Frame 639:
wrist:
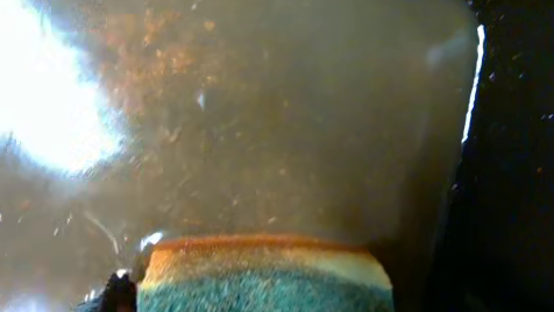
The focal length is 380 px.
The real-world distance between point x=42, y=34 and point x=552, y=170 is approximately 121 millimetres.
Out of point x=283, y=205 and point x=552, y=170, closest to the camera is point x=552, y=170.
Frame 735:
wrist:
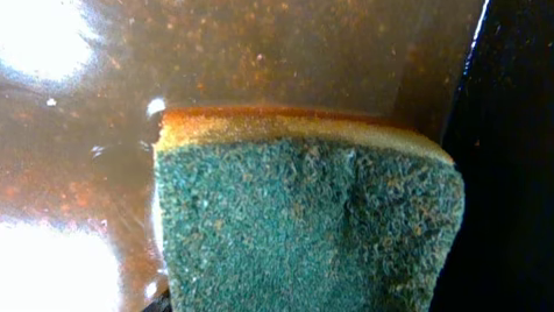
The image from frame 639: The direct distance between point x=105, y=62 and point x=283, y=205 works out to 59 millimetres.
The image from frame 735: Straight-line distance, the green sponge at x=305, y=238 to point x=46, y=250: 63 millimetres.
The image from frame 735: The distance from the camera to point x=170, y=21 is 80 millimetres.
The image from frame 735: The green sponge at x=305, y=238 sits 67 millimetres from the camera.
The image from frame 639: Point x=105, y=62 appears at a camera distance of 98 millimetres.
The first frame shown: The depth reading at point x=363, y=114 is 105 millimetres.
